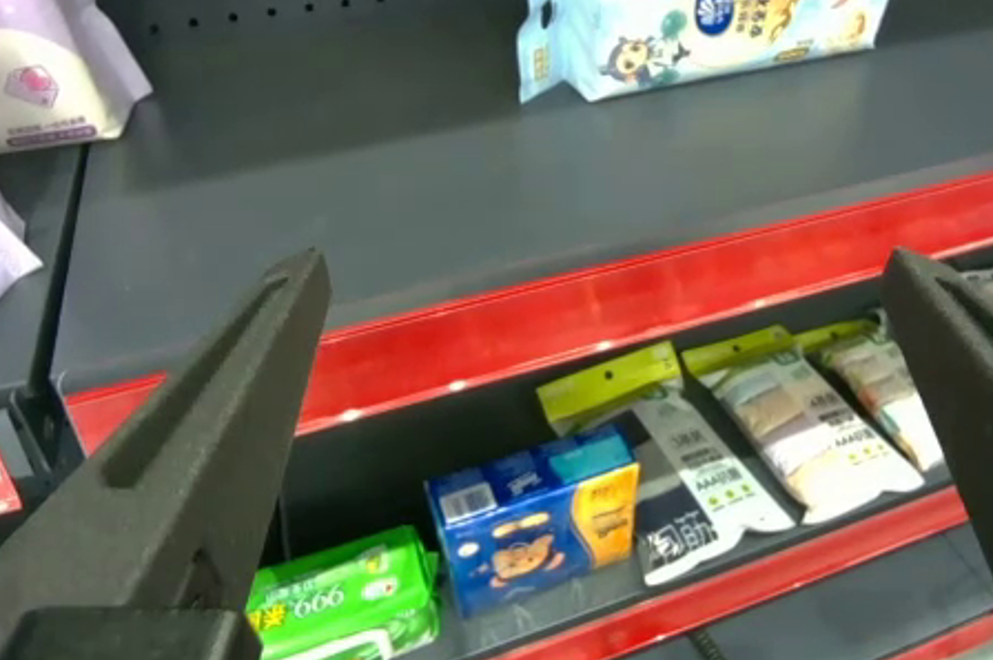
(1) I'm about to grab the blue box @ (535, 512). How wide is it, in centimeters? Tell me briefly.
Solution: The true width of the blue box @ (535, 512) is 15.8 centimeters.
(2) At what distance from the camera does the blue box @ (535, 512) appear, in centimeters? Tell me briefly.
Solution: The camera is separated from the blue box @ (535, 512) by 55.2 centimeters.
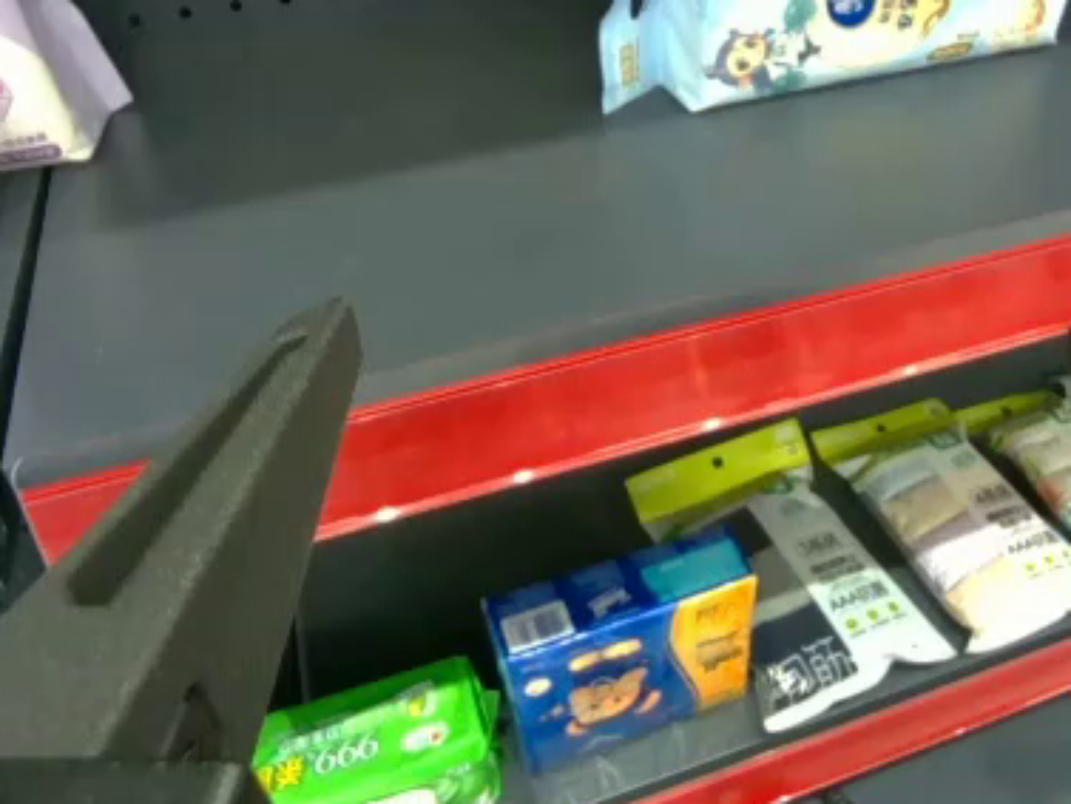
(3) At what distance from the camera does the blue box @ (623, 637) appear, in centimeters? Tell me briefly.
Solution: The camera is separated from the blue box @ (623, 637) by 55.1 centimeters.
